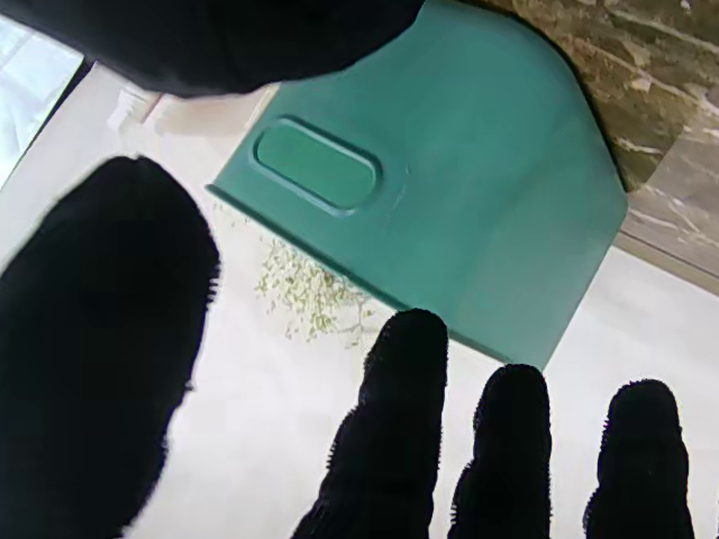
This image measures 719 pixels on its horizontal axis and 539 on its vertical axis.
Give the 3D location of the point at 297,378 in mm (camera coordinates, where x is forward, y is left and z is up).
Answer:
(751, 71, -133)

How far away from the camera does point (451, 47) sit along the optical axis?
11.42 inches

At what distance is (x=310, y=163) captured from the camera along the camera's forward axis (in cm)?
30.0

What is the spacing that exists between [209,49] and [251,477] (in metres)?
0.617

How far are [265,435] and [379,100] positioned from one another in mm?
545

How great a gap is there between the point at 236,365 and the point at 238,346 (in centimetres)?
2.4

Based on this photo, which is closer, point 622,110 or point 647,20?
point 647,20

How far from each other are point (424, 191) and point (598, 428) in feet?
1.308

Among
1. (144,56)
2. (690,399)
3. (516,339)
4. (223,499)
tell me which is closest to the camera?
(144,56)

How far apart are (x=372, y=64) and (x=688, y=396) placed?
432 mm

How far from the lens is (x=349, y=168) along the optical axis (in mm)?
288

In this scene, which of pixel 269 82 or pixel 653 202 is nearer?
pixel 269 82

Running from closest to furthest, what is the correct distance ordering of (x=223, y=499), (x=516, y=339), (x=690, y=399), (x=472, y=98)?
(x=472, y=98) → (x=516, y=339) → (x=690, y=399) → (x=223, y=499)

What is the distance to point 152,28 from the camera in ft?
0.690

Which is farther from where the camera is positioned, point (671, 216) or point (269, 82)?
point (671, 216)

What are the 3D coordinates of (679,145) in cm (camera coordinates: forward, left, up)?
(30.4, -16.6, 6.5)

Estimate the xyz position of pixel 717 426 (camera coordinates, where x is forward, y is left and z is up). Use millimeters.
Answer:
(510, -325, -142)

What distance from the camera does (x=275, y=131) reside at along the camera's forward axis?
1.043ft

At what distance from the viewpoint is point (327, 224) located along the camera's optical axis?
28.2cm

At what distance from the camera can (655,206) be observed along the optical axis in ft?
1.334

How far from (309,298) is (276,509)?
9.86 inches

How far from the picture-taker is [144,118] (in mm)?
1034

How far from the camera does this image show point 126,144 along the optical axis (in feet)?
3.377
